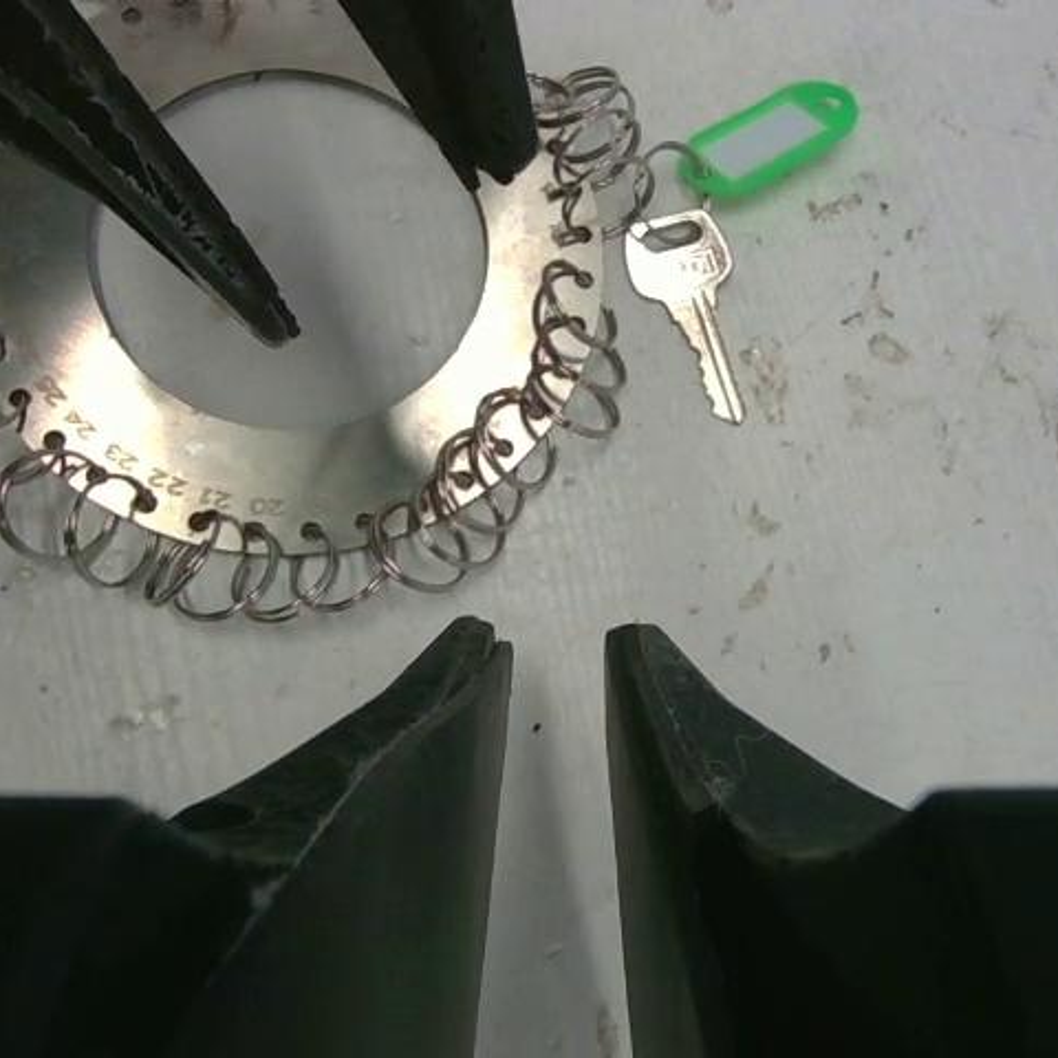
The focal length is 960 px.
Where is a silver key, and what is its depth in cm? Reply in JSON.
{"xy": [679, 274], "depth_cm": 22.8}
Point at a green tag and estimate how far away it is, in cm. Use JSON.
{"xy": [757, 144], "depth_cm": 23.5}
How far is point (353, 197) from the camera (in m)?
0.219
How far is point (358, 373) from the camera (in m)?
0.212
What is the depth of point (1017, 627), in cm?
22.5
